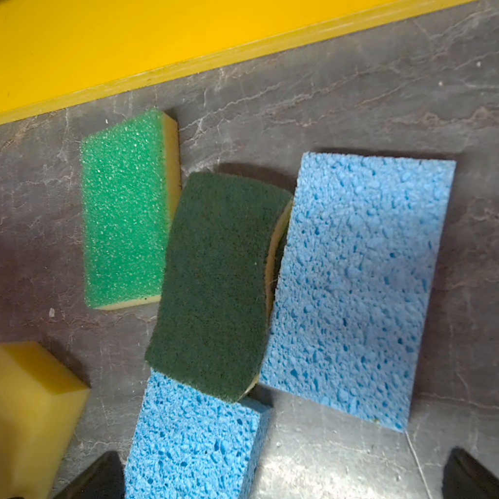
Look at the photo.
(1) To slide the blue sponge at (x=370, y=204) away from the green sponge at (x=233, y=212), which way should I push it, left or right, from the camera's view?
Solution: Right.
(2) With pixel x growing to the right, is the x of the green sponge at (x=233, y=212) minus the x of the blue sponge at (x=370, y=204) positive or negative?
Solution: Negative.
